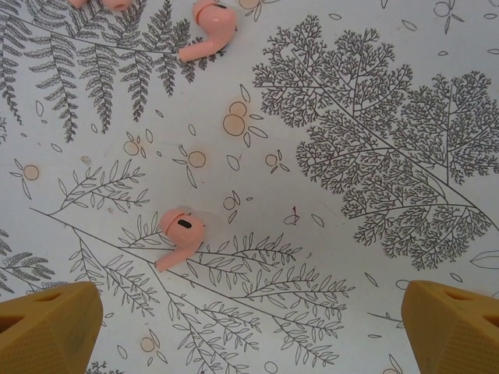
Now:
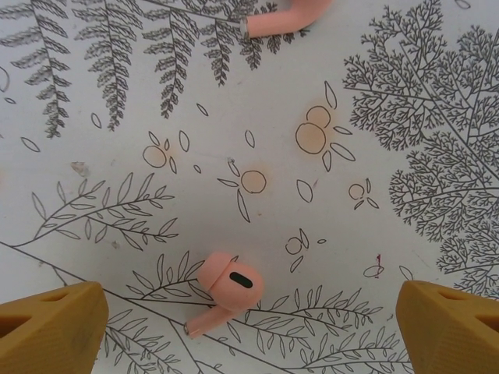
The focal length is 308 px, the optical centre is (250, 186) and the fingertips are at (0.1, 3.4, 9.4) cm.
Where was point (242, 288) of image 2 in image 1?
[184, 229]
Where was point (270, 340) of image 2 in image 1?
[219, 275]
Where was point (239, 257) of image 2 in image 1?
[191, 214]
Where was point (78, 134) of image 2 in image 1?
[83, 138]
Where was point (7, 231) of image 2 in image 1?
[44, 204]
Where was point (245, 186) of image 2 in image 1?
[192, 163]
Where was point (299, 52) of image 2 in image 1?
[220, 67]
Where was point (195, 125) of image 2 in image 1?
[155, 125]
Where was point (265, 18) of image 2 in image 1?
[191, 47]
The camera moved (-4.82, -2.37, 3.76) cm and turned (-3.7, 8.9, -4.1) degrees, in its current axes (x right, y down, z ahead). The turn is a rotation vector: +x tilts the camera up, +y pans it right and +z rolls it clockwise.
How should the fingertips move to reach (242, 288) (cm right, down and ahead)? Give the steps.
Match in image 1: (184, 229)
Lens distortion: small
Corrected for the turn = (184, 229) rotated by (3.7, -8.9, 4.1) degrees = (130, 204)
Disparity in x = 130 - 242 = -112 px
Pixels from centre = 130 - 250 = -120 px
Depth = (focal length × move right - pixels from centre × move ahead) / disparity = (308 × (-4.82) - (-120) × 3.76) / (-112) = (-1484.56 - (-451.2)) / (-112) = -1033.36 / (-112) = 9.2 cm
Right of the camera = (x - centre x) × depth / focal length = (242 - 250) × 9.2 / 308 = -0.2 cm
Down from the camera = (y - centre y) × depth / focal length = (288 - 186) × 9.2 / 308 = 3.0 cm
Offset = (right, down, depth) - fingertips = (-0.2, 3.0, 9.2) - (0.1, 3.4, 9.4) = (-0.3, -0.4, -0.2) cm
Between the fingers? yes
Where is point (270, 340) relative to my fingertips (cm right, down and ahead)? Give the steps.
Match in image 1: (219, 275)
Lens distortion: small
Corrected for the turn = (219, 275) rotated by (3.7, -8.9, 4.1) degrees = (165, 252)
Disparity in x = 165 - 270 = -105 px
Pixels from centre = 165 - 250 = -85 px
Depth = (focal length × move right - pixels from centre × move ahead) / disparity = (308 × (-4.82) - (-85) × 3.76) / (-105) = (-1484.56 - (-319.6)) / (-105) = -1164.96 / (-105) = 11.1 cm
Right of the camera = (x - centre x) × depth / focal length = (270 - 250) × 11.1 / 308 = 0.7 cm
Down from the camera = (y - centre y) × depth / focal length = (340 - 186) × 11.1 / 308 = 5.5 cm
Offset = (right, down, depth) - fingertips = (0.7, 5.5, 11.1) - (0.1, 3.4, 9.4) = (0.6, 2.1, 1.7) cm
Between the fingers? no
